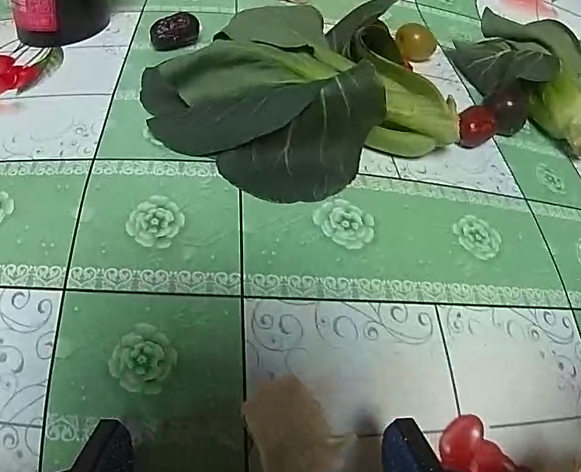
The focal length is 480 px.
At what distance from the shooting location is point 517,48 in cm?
25.6

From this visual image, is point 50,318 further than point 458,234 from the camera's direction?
No

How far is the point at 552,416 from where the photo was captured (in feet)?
0.473

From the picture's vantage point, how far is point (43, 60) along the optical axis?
0.730 feet

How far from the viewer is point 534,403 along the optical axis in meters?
0.146

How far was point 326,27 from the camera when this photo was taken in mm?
286

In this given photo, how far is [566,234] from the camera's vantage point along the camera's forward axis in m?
0.206

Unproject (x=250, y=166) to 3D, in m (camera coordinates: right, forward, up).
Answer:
(-0.015, 0.182, 0.027)

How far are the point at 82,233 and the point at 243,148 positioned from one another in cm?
6.8

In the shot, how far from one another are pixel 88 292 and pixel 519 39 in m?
0.286

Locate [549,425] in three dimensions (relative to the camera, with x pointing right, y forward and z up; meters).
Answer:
(0.093, 0.142, -0.063)

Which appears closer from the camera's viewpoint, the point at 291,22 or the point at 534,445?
the point at 534,445

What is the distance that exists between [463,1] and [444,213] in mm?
258

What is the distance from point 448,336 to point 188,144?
0.123 metres

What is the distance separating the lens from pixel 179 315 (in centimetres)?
14.5

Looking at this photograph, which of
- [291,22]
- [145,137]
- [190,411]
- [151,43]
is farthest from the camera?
[151,43]

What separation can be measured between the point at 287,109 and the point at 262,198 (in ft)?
0.116

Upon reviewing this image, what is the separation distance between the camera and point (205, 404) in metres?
0.129

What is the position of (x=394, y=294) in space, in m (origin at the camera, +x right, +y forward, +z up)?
(0.036, 0.164, -0.020)

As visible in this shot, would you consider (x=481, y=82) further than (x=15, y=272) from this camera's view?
Yes

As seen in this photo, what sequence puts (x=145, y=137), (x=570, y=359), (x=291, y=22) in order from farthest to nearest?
(x=291, y=22)
(x=145, y=137)
(x=570, y=359)

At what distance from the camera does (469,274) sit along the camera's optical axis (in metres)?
0.176

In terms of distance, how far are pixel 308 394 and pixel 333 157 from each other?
0.096m
